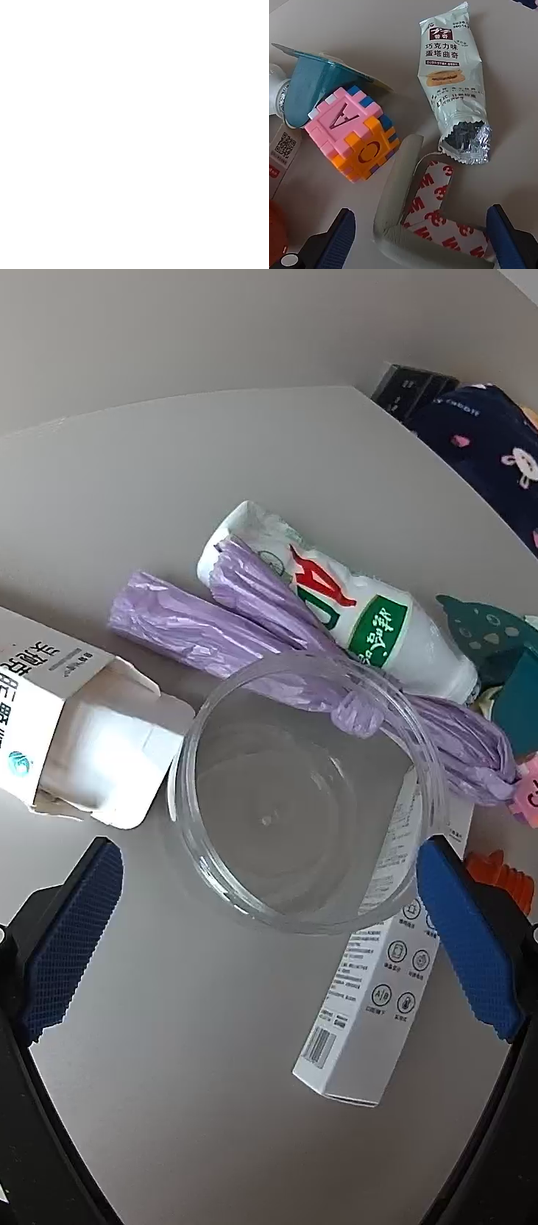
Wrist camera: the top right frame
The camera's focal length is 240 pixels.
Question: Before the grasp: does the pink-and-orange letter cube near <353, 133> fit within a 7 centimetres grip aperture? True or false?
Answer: true

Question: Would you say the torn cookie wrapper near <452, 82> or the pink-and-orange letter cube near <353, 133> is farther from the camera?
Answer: the torn cookie wrapper

